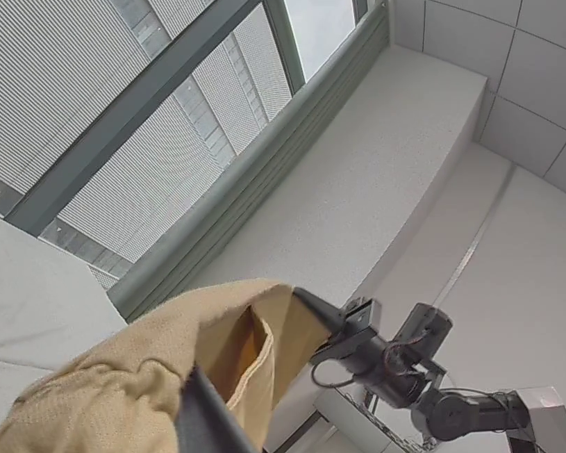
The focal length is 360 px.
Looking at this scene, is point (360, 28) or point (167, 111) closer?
point (167, 111)

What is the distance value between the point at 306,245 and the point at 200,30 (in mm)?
1329

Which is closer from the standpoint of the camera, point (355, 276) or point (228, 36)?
point (228, 36)

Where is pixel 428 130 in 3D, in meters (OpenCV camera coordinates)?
(0.975, -0.584, 2.366)

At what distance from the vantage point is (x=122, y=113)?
1.293 meters

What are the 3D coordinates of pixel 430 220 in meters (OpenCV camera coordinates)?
(1.127, -0.023, 2.846)

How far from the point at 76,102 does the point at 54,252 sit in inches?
24.94

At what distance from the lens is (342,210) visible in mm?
2252

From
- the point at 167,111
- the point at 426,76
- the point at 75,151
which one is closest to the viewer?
the point at 75,151

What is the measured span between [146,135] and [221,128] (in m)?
0.496

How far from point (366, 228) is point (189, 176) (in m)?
1.068

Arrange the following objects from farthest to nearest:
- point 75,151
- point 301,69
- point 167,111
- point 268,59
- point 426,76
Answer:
point 426,76
point 301,69
point 268,59
point 167,111
point 75,151

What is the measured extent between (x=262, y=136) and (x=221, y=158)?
27.3 centimetres

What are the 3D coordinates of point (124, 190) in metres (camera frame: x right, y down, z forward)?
(-0.710, -0.157, 1.527)

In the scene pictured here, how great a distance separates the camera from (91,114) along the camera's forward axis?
1.257 meters

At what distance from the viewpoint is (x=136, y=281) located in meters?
1.785

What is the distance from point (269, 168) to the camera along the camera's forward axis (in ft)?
7.048

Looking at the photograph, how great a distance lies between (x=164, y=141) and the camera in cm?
156.9

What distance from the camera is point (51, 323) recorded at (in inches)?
32.04

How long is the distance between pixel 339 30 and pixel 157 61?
1509 mm

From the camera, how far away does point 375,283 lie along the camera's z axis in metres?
2.505

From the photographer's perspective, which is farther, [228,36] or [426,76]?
[426,76]

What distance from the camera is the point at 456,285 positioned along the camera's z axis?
267.1 cm
